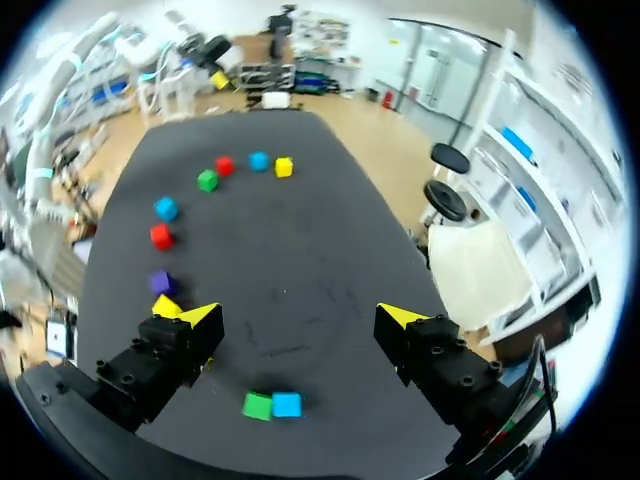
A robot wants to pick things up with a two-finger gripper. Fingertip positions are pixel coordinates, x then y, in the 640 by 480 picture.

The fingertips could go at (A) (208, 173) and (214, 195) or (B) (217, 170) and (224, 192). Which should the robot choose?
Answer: A

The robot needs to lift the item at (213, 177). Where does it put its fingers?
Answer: [[196, 186], [221, 181]]

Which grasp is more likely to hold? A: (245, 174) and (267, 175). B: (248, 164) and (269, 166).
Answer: B

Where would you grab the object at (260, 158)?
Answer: [[246, 164], [271, 164]]

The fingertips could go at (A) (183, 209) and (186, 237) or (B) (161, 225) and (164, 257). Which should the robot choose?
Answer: B

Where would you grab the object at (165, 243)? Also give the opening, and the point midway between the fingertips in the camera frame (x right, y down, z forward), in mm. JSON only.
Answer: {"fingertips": [[151, 245], [176, 234]], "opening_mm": 55, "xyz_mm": [-252, 13, 314]}

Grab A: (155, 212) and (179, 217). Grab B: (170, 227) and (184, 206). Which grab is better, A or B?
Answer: A

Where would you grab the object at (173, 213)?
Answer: [[155, 219], [181, 205]]

